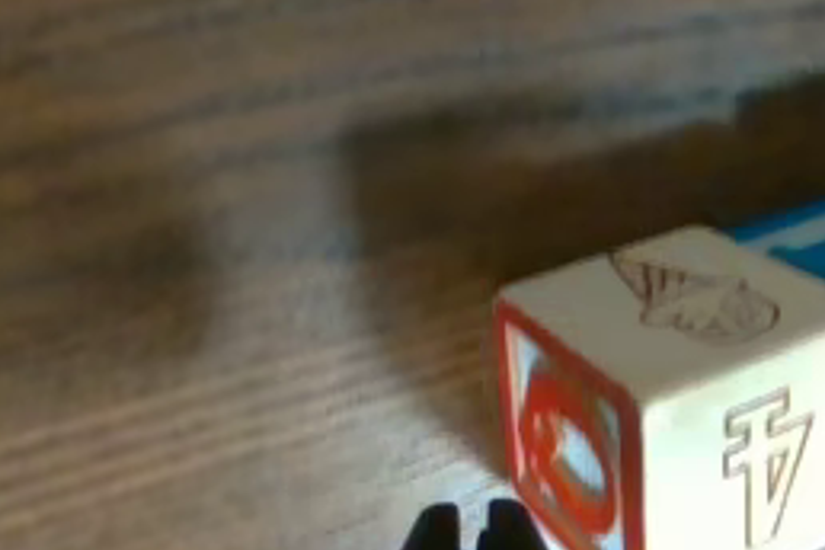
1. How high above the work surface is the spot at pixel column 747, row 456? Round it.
3 centimetres
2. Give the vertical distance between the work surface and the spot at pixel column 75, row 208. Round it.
0 centimetres
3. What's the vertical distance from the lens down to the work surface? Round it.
10 centimetres
